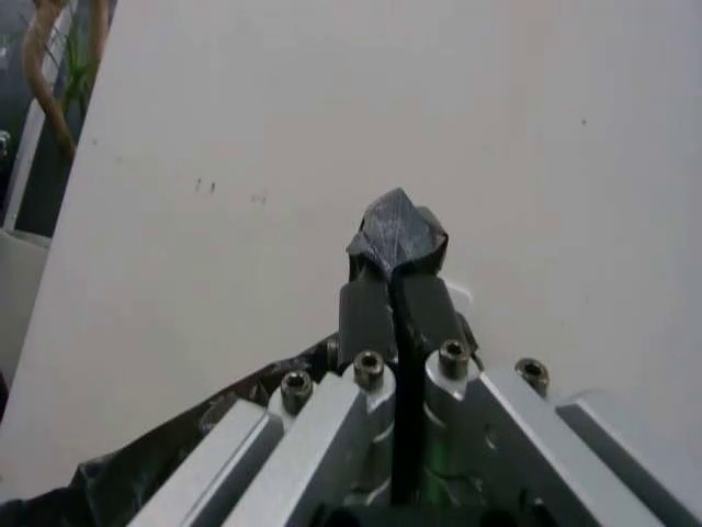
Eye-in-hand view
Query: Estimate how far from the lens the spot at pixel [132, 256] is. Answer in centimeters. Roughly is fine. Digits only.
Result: 65
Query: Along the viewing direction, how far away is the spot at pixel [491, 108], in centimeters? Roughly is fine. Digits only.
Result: 53
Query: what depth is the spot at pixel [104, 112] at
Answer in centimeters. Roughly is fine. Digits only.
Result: 71
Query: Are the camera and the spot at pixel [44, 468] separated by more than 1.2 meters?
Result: No
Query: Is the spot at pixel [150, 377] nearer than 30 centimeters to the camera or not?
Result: No
